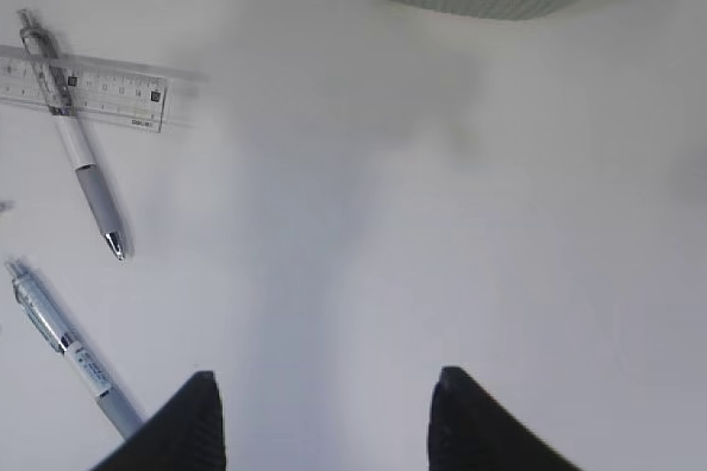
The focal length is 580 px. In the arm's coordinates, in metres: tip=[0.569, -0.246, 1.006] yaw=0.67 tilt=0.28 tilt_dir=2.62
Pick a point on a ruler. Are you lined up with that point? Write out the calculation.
Ruler: at (113, 94)
Going straight down, the gripper lands at: (355, 247)
Error right in the image ≈ -0.132 m
Error up in the image ≈ 0.084 m
Image right, in the arm's axes = (cos(yaw), sin(yaw)) = (cos(0.67), sin(0.67)) = (0.784, 0.621)
Image up, in the arm's axes = (-sin(yaw), cos(yaw)) = (-0.621, 0.784)
Move = error right * image right + error up * image up = -0.132 * (0.784, 0.621) + 0.084 * (-0.621, 0.784) = (-0.156, -0.016) m
Goal = tip + move = (0.569, -0.246) + (-0.156, -0.016) = (0.413, -0.262) m
Distance to move = sqrt((-0.156)^2 + (-0.016)^2) = 0.157 m
Lined up (within 0.02 m)? 0.157 >= 0.02, so no
